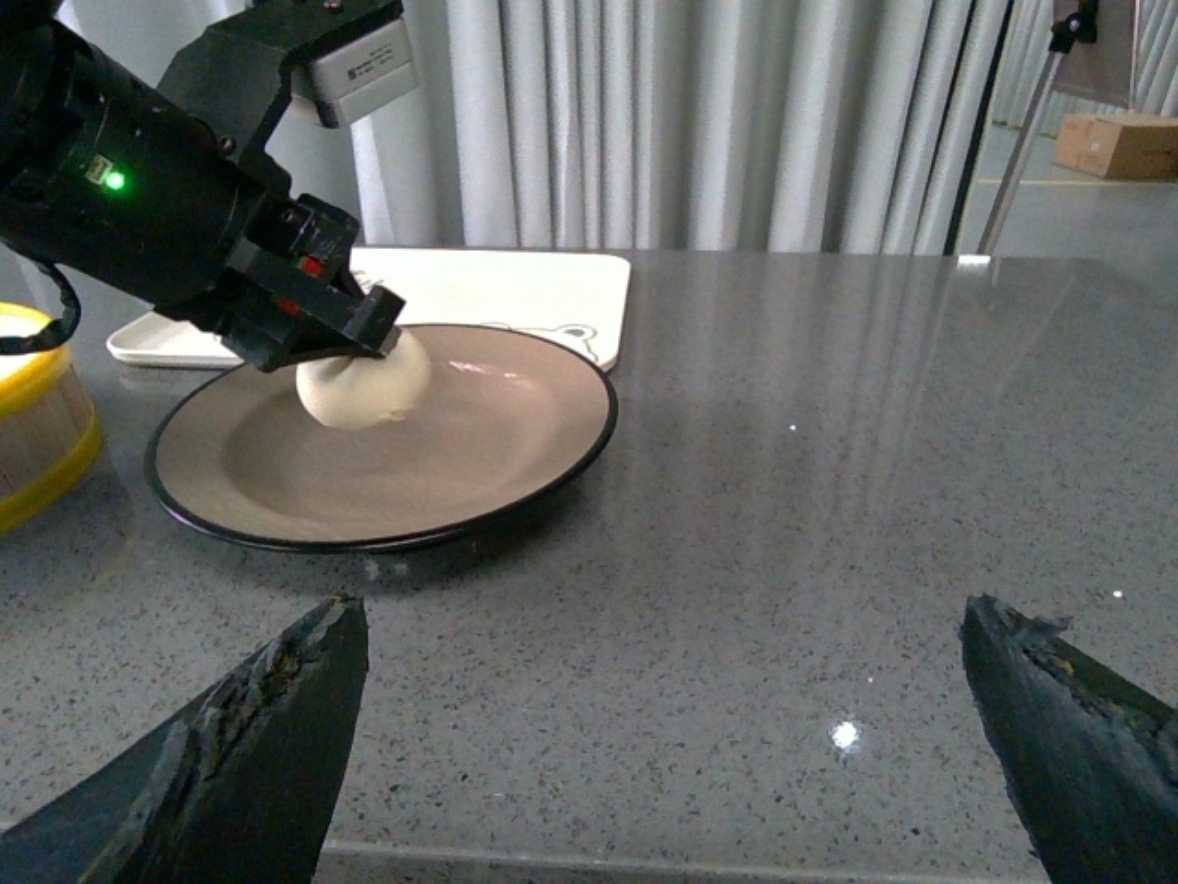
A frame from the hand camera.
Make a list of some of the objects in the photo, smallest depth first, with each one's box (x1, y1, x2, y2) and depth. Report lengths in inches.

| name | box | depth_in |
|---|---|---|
| yellow container | [0, 302, 101, 532] | 15.1 |
| brown plate | [145, 326, 617, 551] | 16.1 |
| white tray | [107, 249, 629, 370] | 25.0 |
| white curtain | [63, 0, 1005, 254] | 28.9 |

